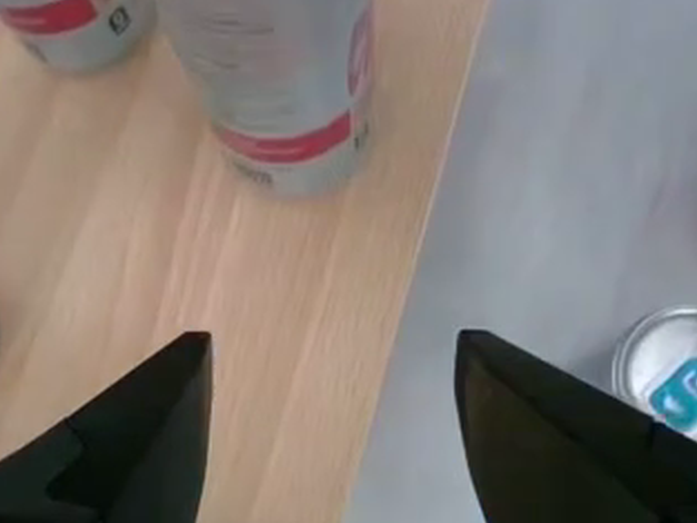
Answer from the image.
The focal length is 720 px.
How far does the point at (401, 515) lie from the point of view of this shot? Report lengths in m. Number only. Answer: 0.363
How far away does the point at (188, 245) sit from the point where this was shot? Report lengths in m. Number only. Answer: 0.249
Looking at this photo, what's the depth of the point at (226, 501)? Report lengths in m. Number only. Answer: 0.224
